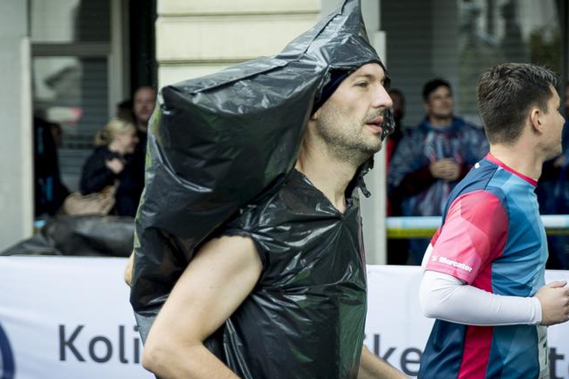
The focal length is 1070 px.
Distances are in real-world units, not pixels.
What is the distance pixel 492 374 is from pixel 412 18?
899 cm

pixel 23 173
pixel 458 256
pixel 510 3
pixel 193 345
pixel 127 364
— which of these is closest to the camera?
pixel 193 345

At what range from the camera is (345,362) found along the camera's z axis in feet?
9.91

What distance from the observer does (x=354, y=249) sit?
307 cm

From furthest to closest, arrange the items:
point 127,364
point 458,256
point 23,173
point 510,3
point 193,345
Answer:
1. point 510,3
2. point 23,173
3. point 127,364
4. point 458,256
5. point 193,345

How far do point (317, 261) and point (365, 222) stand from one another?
4870 millimetres

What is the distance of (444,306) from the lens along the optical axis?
3767mm

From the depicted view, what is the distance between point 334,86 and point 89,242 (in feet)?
14.9

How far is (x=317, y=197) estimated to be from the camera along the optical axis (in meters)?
2.98

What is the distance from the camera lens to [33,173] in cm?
920

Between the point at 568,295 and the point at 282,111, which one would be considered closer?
the point at 282,111

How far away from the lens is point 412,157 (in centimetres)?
819

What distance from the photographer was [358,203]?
3141mm

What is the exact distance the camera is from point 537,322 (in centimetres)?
381

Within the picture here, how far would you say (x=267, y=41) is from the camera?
750 cm

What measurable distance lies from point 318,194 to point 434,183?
521cm

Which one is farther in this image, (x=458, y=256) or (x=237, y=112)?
(x=458, y=256)

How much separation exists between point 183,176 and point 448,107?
5.87m

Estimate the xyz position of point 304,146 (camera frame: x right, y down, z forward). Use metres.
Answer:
(0.06, -0.12, 3.08)

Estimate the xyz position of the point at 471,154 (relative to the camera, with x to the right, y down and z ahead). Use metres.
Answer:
(1.45, -0.27, 8.24)

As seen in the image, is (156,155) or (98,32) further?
(98,32)

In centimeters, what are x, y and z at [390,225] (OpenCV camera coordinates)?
(77, 26, 774)

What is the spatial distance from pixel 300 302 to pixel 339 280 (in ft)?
0.47
